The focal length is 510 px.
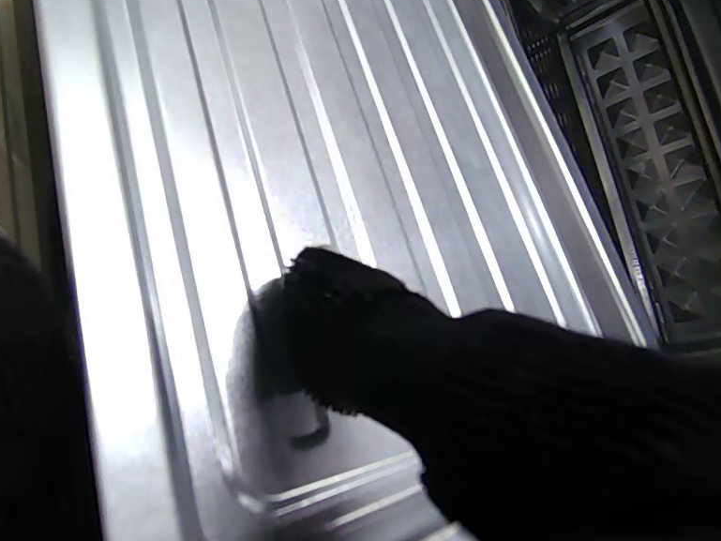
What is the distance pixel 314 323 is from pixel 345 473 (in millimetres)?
36

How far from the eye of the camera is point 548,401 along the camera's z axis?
0.212 feet

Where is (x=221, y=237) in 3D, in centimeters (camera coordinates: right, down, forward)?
(-3.1, -0.7, 11.2)

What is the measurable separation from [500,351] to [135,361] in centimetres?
6.1

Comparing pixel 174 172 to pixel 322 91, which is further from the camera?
pixel 322 91

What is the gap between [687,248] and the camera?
30.4cm

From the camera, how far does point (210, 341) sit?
10.0 centimetres

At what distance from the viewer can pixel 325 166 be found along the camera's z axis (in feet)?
0.474

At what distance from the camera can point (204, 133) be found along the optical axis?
12.1 centimetres

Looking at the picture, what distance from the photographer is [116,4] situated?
0.119m

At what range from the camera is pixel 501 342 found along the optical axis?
72 mm

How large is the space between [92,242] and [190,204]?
24mm

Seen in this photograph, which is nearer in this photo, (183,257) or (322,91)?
(183,257)

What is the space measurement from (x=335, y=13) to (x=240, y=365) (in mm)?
122

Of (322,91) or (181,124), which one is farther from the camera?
(322,91)

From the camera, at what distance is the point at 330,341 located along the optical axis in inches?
3.65

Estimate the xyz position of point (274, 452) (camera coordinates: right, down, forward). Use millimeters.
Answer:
(-17, 36, 100)

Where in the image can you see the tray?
[243,144]
